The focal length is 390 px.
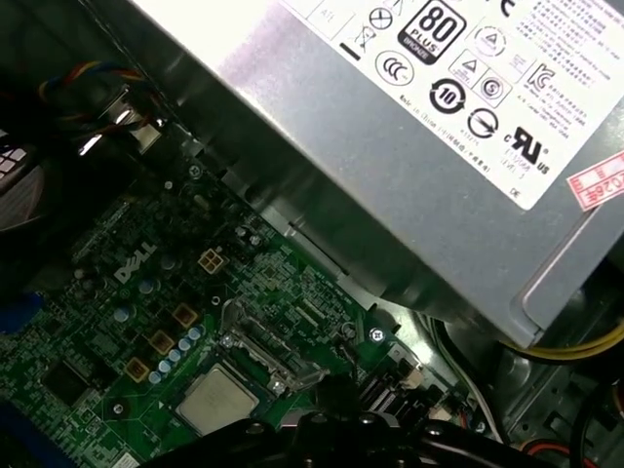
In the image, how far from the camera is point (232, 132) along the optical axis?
109 millimetres

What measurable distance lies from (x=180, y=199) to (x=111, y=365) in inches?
3.76

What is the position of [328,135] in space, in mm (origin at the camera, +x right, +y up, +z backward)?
(3, 19, -71)

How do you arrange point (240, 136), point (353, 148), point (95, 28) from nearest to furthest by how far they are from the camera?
point (353, 148), point (240, 136), point (95, 28)

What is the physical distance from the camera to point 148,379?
0.652ft

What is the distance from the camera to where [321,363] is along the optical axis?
20.7cm

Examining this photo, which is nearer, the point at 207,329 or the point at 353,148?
the point at 353,148

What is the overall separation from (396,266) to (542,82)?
0.048 m

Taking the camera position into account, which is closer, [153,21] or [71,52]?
[153,21]

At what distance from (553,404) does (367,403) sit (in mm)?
107

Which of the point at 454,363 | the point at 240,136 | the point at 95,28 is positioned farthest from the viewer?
the point at 454,363

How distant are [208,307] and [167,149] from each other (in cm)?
8.6

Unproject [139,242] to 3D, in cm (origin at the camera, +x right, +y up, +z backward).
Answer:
(-9.4, -0.2, -20.9)

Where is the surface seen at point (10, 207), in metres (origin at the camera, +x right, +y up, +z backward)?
(-0.116, 0.012, -0.146)

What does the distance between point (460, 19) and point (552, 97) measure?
0.90 inches

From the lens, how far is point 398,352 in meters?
0.208

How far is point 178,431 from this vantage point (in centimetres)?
20.1

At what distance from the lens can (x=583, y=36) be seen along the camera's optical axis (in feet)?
0.241

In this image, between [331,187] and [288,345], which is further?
[288,345]

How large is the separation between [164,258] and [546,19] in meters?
0.189

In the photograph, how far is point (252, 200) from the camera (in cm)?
21.8

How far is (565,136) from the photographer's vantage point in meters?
0.072

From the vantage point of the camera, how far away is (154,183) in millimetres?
210
